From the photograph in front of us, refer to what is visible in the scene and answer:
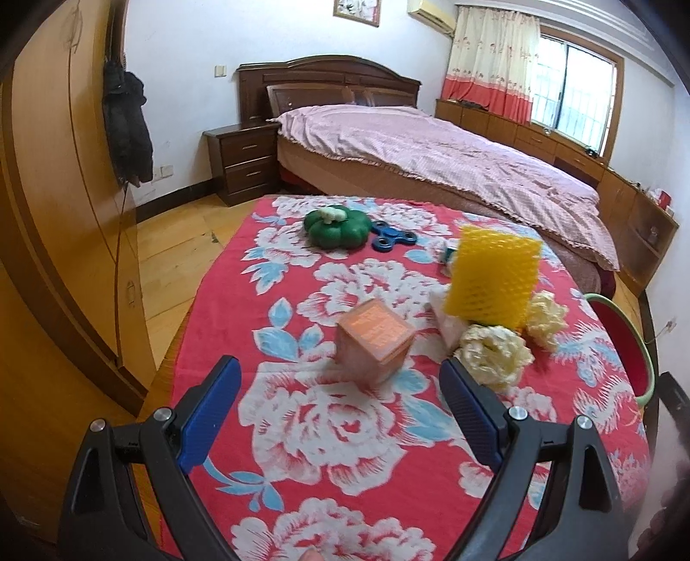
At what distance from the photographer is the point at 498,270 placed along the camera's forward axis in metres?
0.189

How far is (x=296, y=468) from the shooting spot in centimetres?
15.2

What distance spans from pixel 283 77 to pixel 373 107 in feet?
2.614

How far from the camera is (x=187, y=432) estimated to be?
0.060m

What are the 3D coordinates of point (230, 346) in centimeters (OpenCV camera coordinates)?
(-10.2, 5.6, 22.5)

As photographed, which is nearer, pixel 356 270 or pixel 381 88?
pixel 356 270

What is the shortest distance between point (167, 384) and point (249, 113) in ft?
6.681

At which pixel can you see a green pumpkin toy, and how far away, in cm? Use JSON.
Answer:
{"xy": [337, 227], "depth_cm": 33.5}

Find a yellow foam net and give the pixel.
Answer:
[495,281]

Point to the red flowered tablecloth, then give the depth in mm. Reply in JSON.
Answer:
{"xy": [337, 431], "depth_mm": 176}

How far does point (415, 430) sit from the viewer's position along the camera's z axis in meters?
0.177

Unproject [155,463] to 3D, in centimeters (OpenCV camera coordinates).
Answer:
(-4.8, 4.6, 4.4)

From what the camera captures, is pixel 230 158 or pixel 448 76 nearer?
pixel 230 158

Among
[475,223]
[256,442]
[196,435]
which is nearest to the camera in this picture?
[196,435]

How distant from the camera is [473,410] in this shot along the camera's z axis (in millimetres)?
75

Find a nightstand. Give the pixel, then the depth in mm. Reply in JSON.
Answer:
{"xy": [242, 162], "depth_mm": 1484}

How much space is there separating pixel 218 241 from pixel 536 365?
4.737ft

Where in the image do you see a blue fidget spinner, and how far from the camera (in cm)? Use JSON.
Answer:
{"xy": [392, 237], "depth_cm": 36.1}

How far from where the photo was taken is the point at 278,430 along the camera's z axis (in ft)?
0.567

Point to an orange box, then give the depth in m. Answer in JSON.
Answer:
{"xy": [372, 340], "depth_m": 0.187}

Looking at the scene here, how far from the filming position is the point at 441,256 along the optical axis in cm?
34.8

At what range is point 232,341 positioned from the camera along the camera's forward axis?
0.752 ft

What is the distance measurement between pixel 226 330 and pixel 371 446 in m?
0.169
